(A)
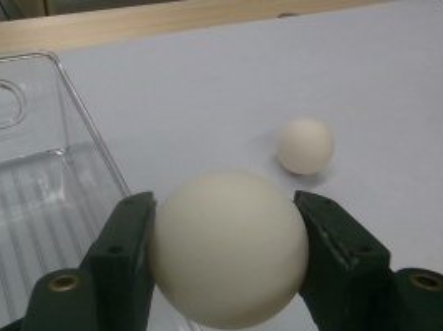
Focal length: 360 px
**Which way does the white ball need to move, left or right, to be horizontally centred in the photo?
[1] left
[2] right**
[1] left

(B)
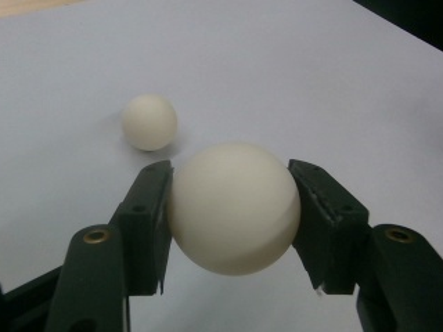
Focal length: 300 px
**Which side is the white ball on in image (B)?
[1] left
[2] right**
[1] left

